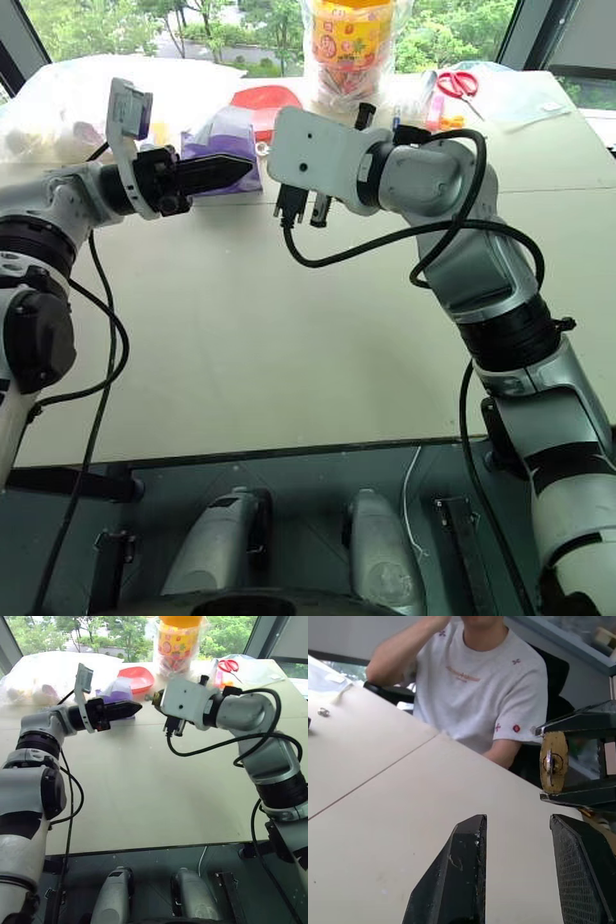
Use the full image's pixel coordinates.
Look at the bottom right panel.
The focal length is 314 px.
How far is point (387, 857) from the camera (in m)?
0.31
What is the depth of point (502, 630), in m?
0.84
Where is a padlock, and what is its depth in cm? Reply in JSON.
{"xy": [552, 762], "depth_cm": 12.6}
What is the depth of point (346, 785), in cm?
37.5
